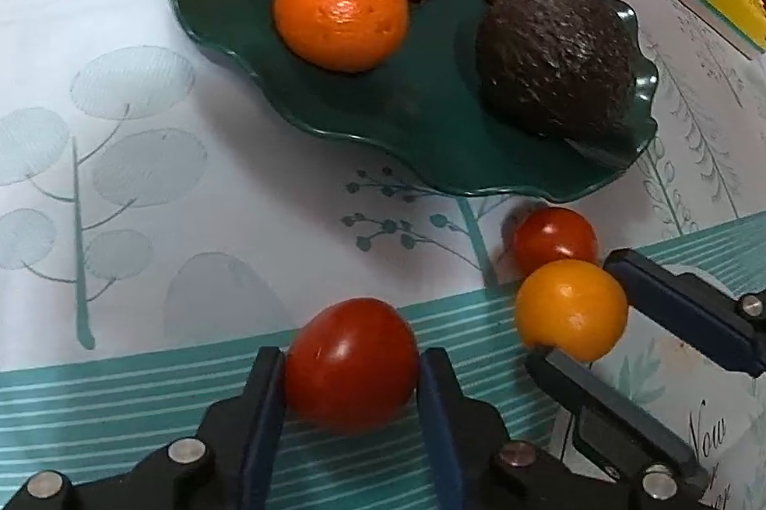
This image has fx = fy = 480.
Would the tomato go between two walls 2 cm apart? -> no
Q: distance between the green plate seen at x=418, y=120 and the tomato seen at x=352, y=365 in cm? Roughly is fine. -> 9
